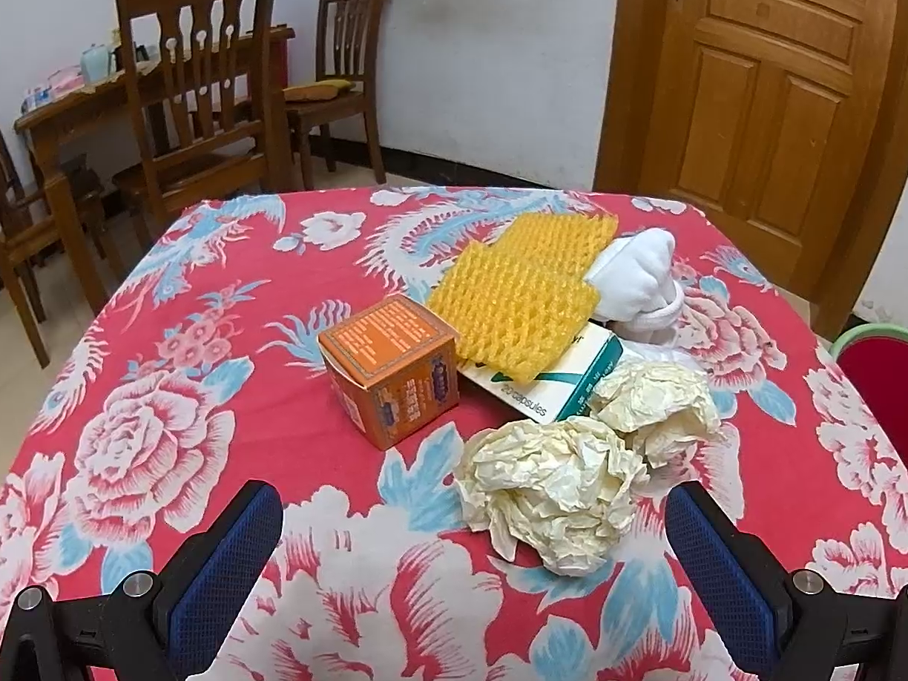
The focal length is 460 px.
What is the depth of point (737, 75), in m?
1.121
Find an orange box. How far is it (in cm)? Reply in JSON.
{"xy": [391, 358], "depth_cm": 18.9}
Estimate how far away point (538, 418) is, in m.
0.186
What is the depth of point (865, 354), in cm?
35.7
